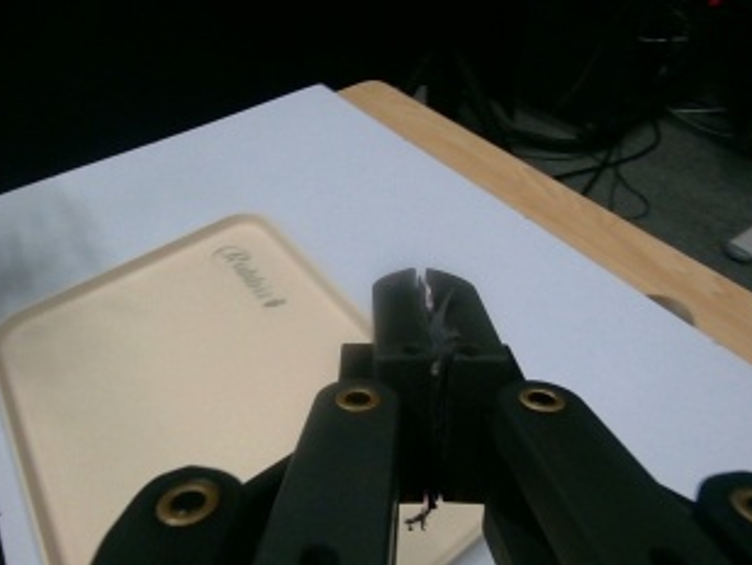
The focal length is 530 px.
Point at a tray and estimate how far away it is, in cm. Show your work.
Location: (154, 376)
Edge pixels: (19, 464), (324, 281)
Apparent span = sqrt((324 - 19)^2 + (464 - 281)^2) = 356 px
Physical span: about 26.5 cm
Distance from the camera = focal length * physical span / apparent span = 530 * 26.5 / 356 = 39.5 cm
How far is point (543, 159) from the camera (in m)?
1.719
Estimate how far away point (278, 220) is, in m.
0.548
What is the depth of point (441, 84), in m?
1.684
